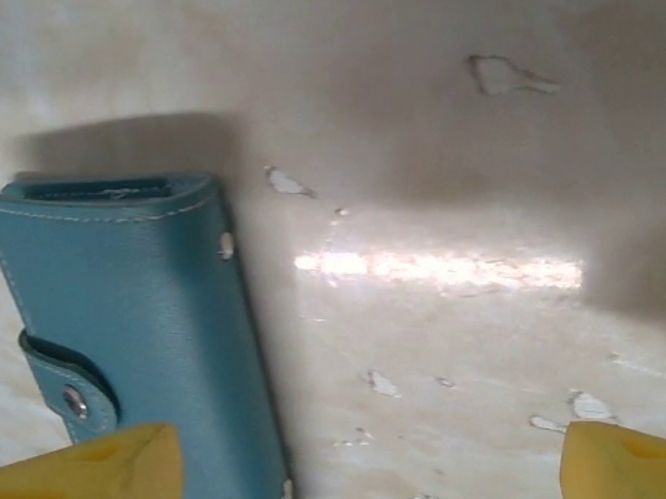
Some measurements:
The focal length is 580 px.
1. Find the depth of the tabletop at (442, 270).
12.2 cm
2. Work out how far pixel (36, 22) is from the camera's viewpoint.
14.0 cm
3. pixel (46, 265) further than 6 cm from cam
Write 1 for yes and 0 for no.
1
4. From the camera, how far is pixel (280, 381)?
15.7 cm
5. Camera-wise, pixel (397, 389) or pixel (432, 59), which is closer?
Pixel (432, 59)
